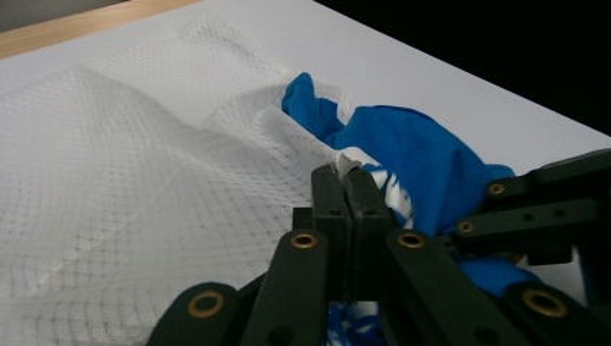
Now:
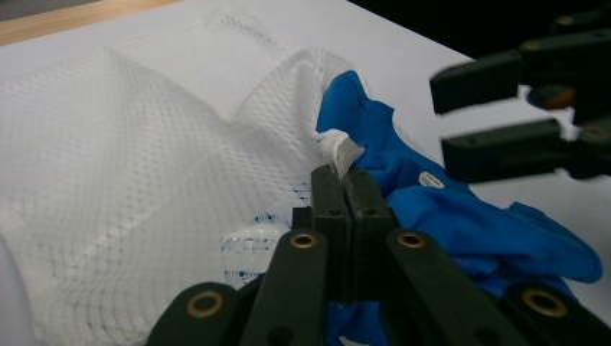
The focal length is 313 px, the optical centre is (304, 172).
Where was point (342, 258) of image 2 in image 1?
on the gripper
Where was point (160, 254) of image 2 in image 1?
[129, 268]
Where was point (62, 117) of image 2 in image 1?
[33, 133]
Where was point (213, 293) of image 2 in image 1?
on the gripper
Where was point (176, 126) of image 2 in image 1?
[149, 138]
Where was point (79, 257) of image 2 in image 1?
[43, 273]
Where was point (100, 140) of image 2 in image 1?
[71, 155]
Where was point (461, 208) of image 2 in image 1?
moved
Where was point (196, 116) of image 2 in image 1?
[170, 128]
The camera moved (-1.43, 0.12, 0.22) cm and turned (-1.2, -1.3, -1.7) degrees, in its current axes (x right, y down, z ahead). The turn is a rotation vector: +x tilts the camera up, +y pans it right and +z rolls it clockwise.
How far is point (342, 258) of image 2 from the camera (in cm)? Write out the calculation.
Same point in image 1: it moves with the camera, so can't triangulate
Depth ~ 7.9 cm
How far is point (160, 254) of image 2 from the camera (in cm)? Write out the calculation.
Same point in image 1: (129, 268)
Lens distortion: small
With the camera's turn undone = (129, 268) rotated by (1.2, 1.3, 1.7) degrees = (137, 255)
Disparity in x = 137 - 160 = -23 px
Pixels from centre = 137 - 304 = -167 px
Depth = (focal length * move right - pixels from centre * move ahead) / disparity = (313 * (-1.43) - (-167) * 0.22) / (-23) = (-447.59 - (-36.74)) / (-23) = -410.85 / (-23) = 17.9 cm
